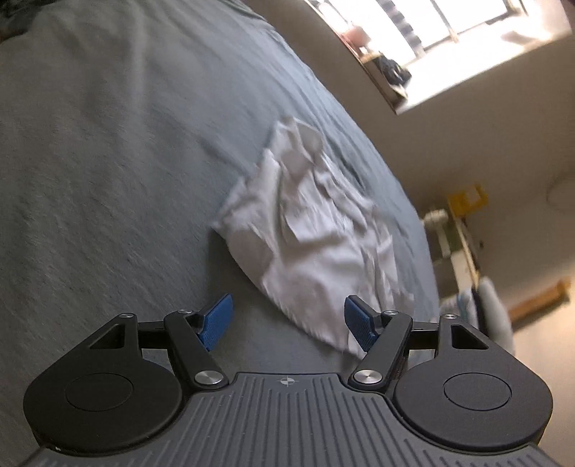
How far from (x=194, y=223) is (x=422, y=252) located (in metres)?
0.891

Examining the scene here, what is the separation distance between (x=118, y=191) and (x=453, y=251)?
1.703 m

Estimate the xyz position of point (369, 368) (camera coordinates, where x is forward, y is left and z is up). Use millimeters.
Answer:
(65, -22, -36)

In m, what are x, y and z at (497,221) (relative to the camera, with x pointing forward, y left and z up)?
(1.711, -1.686, 0.128)

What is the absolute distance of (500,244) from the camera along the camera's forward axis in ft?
5.248

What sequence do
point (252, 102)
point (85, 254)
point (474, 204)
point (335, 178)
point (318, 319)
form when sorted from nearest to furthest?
point (85, 254) < point (318, 319) < point (252, 102) < point (335, 178) < point (474, 204)

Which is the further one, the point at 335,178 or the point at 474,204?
the point at 474,204

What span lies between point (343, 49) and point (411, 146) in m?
0.748

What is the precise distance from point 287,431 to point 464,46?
2444 millimetres

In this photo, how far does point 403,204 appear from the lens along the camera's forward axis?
0.928 meters

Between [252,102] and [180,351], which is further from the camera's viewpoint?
[252,102]

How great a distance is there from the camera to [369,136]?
1.554 meters

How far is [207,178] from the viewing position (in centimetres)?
25.7

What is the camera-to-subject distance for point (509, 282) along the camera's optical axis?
4.661 ft

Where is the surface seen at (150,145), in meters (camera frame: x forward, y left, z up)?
(0.215, 0.128, 0.085)

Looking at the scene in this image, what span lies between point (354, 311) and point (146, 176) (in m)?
0.192

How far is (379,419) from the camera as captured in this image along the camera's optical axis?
46 millimetres

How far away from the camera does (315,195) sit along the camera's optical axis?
0.389 metres

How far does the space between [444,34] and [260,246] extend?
100.00 inches

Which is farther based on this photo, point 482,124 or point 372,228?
point 482,124

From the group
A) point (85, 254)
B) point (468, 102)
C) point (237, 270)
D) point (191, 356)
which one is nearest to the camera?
point (191, 356)

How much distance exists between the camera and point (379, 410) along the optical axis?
0.048 metres

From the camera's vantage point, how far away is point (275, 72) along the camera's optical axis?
521 mm
